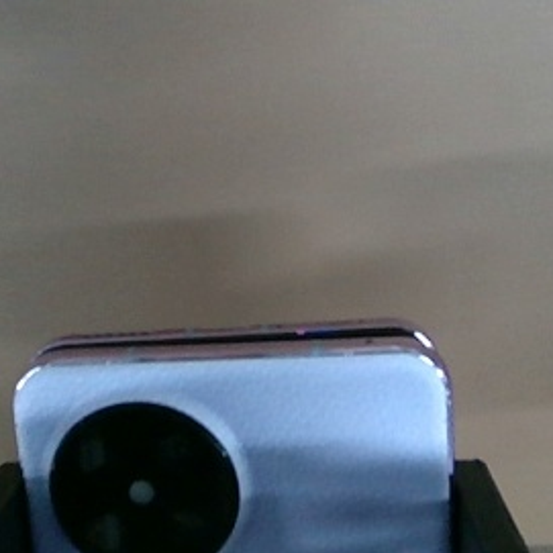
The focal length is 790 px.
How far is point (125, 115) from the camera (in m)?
0.222
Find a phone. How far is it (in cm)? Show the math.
Pixel: (239, 488)
Edges: (32, 519), (448, 499)
Size in pixels = sqrt((448 - 32)**2 + (519 - 499)**2) = 416 px
Physical size ~ 7.3 cm
Distance from the camera = focal length * physical size / size in pixels = 790 * 7.3 / 416 = 13.9 cm
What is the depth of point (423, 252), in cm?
24.0
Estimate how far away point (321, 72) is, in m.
0.217
